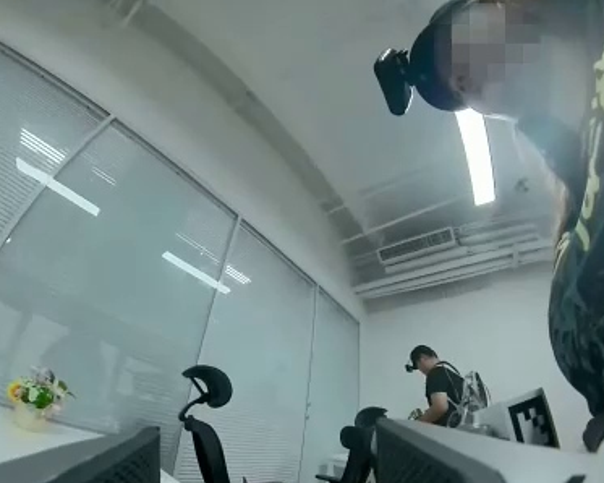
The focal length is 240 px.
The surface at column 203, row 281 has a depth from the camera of 1.3 m.
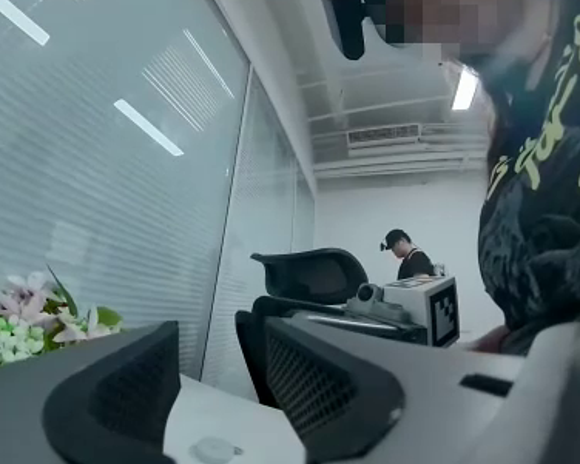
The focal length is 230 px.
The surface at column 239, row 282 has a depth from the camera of 1.0 m.
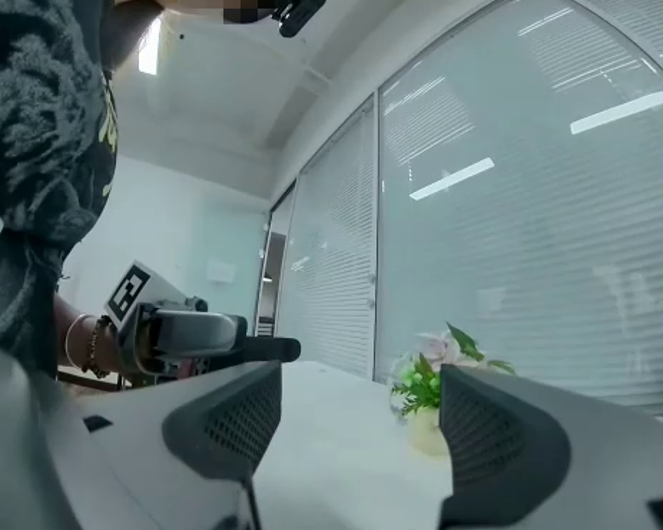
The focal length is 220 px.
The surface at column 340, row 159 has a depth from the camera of 1.3 m.
